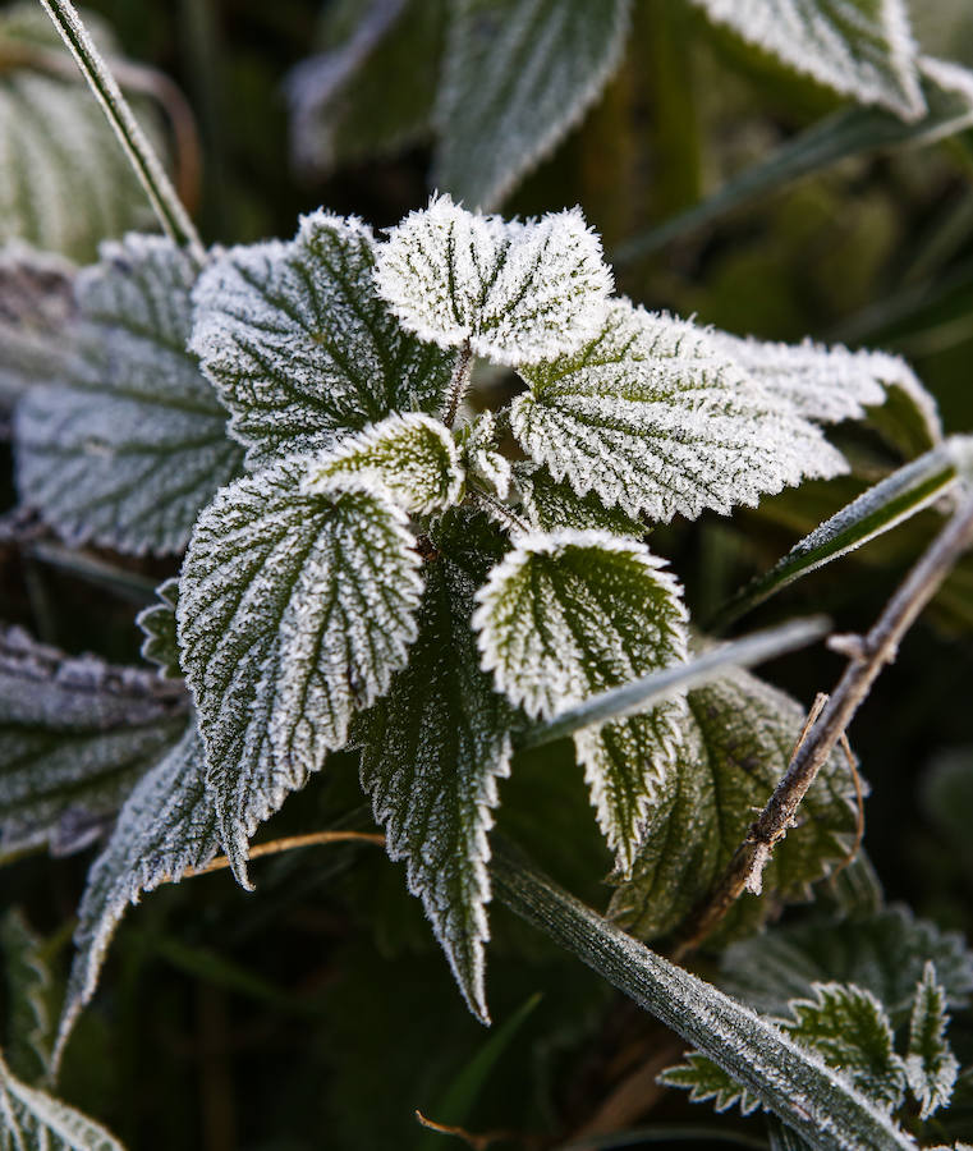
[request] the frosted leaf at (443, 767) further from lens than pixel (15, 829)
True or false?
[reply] false
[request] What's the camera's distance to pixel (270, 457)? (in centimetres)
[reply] 20.0 centimetres
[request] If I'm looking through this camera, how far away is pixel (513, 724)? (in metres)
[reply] 0.188 metres
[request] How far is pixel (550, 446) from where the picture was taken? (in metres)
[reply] 0.194 metres
